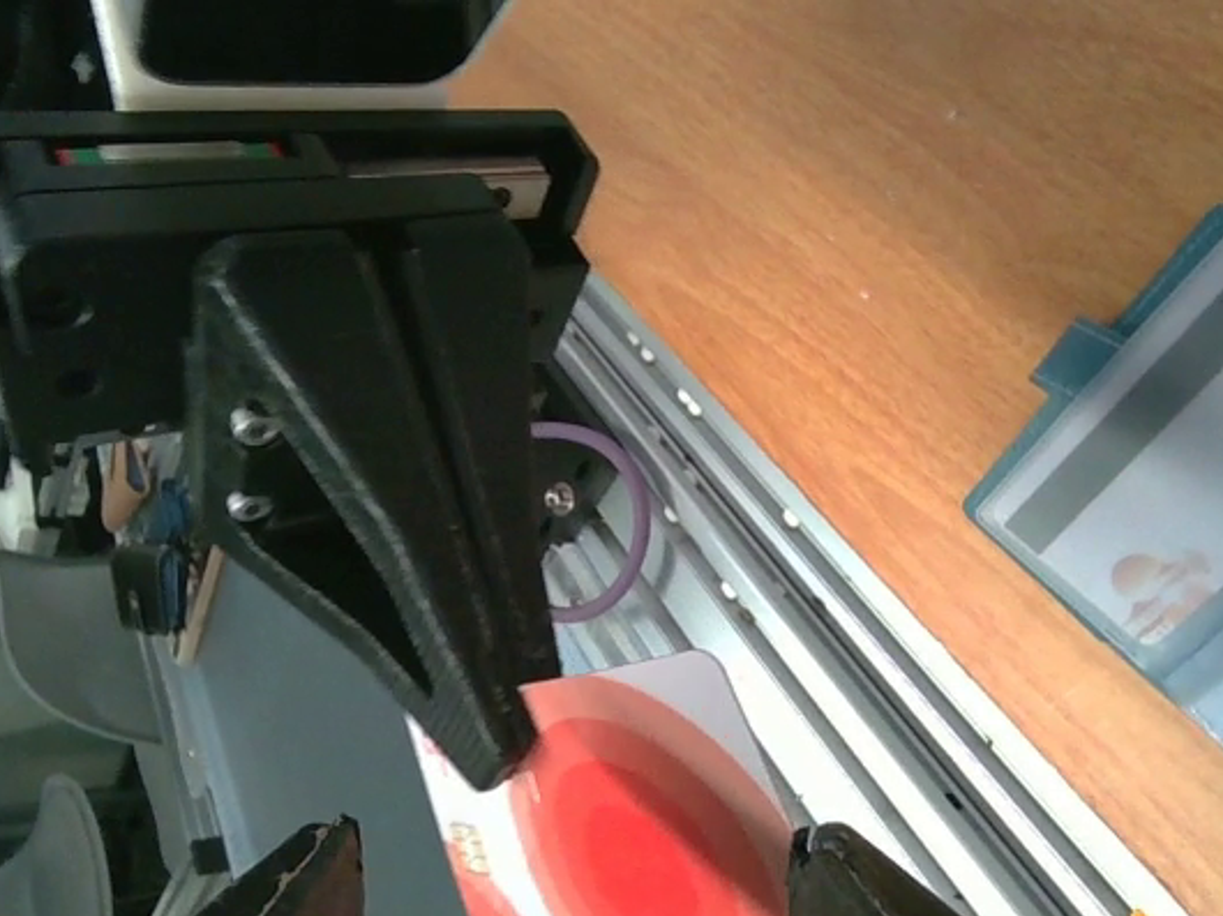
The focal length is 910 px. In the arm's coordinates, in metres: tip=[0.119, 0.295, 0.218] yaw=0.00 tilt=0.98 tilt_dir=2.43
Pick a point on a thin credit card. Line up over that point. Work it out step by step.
Thin credit card: at (1159, 506)
Going straight down, the gripper lands at: (687, 847)
Error right in the picture ≈ 0.002 m
Error up in the picture ≈ 0.061 m
Picture right, in the arm's axes = (cos(yaw), sin(yaw)) = (cos(0.00), sin(0.00)) = (1.000, 0.000)
Picture up, in the arm's axes = (-sin(yaw), cos(yaw)) = (0.000, 1.000)
Move = error right × picture right + error up × picture up = 0.002 × (1.000, 0.000) + 0.061 × (0.000, 1.000) = (0.002, 0.061) m
Goal = tip + move = (0.119, 0.295) + (0.002, 0.061) = (0.121, 0.356) m
Length of the move = √(0.002² + 0.061²) = 0.061 m
Lined up already (within 0.02 m)? 0.061 ≥ 0.02, so no
